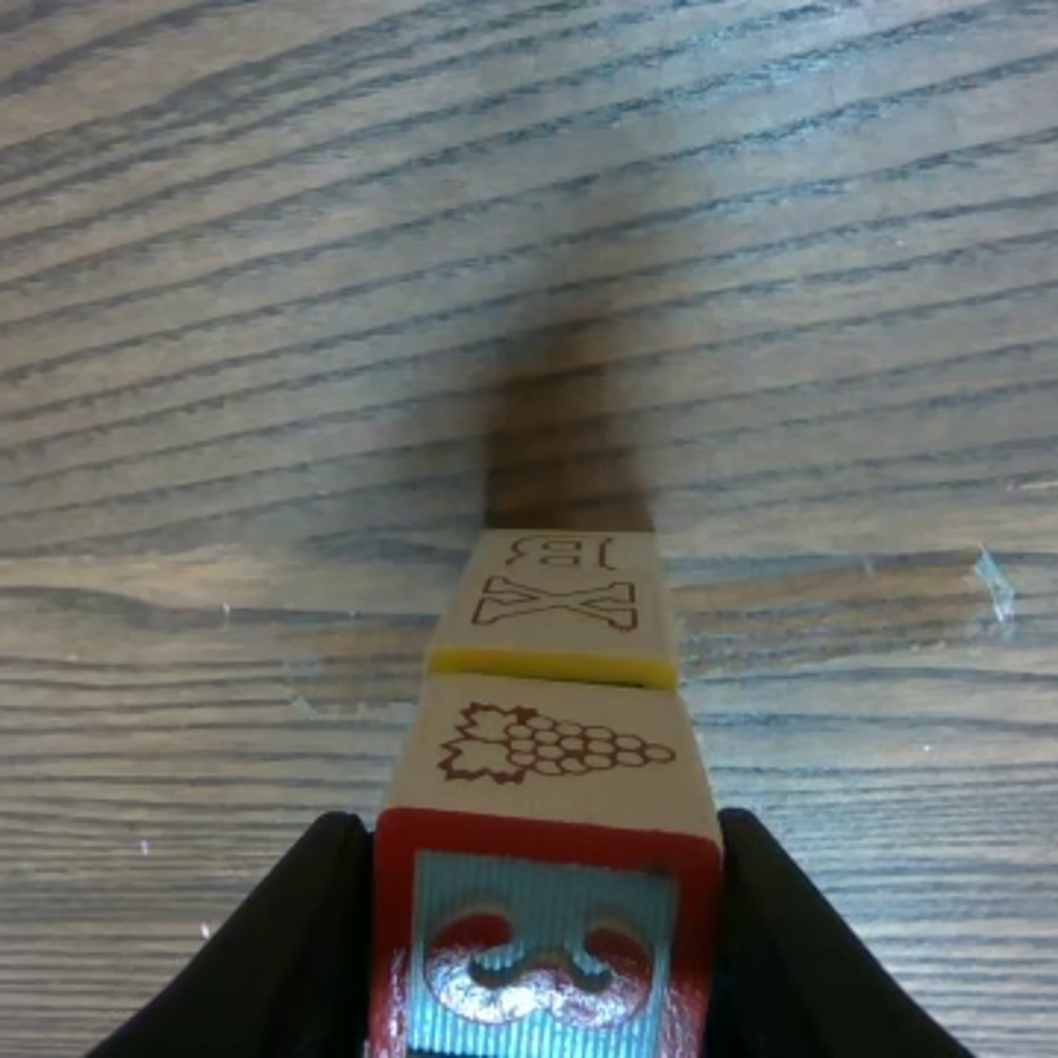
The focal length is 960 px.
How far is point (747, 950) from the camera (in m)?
0.072
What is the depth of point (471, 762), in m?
0.088
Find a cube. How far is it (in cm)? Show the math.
Pixel: (548, 836)
Edges: (376, 864), (720, 875)
Apparent size = √((720 − 376)² + (875 − 864)²) = 344 px
Real size ≈ 2.9 cm
Depth = focal length × real size / apparent size = 960 × 2.9 / 344 = 8.1 cm
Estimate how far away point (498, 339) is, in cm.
16.1
